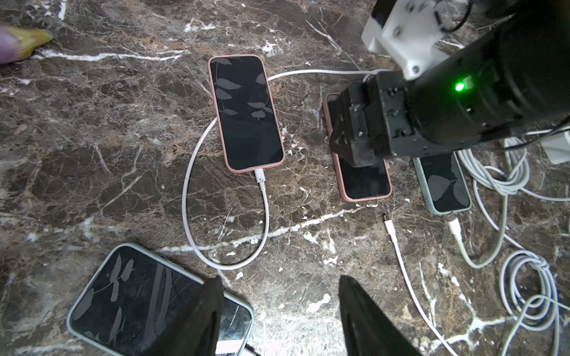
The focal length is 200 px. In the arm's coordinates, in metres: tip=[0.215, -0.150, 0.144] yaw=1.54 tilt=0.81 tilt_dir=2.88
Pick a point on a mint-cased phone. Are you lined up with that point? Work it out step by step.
Mint-cased phone: pixel (132, 293)
Spot straight below the gripper: (251, 261)
Offset right in the image ≈ -0.108 m
Offset up in the image ≈ -0.023 m
Image right, in the arm's axes = (cos(yaw), sin(yaw)) = (cos(1.54), sin(1.54)) = (0.031, 1.000)
Image up, in the arm's axes = (-sin(yaw), cos(yaw)) = (-1.000, 0.031)
Move = offset right × image right + offset up × image up = -0.108 × (0.031, 1.000) + (-0.023) × (-1.000, 0.031) = (0.020, -0.109) m
New position = tip + move = (0.215, -0.150) + (0.020, -0.109) = (0.235, -0.259) m
Length of the move = √(0.020² + (-0.109)²) = 0.111 m
Lined up (within 0.02 m)? 0.111 ≥ 0.02, so no
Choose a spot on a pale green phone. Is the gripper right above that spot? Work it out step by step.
Pale green phone: pixel (444, 182)
Spot straight below the gripper: (251, 261)
Offset right in the image ≈ 0.276 m
Offset up in the image ≈ 0.096 m
Image right, in the arm's axes = (cos(yaw), sin(yaw)) = (cos(1.54), sin(1.54)) = (0.031, 1.000)
Image up, in the arm's axes = (-sin(yaw), cos(yaw)) = (-1.000, 0.031)
Move = offset right × image right + offset up × image up = 0.276 × (0.031, 1.000) + 0.096 × (-1.000, 0.031) = (-0.087, 0.279) m
New position = tip + move = (0.215, -0.150) + (-0.087, 0.279) = (0.128, 0.129) m
Length of the move = √((-0.087)² + 0.279²) = 0.292 m
Lined up (within 0.02 m)? 0.292 ≥ 0.02, so no
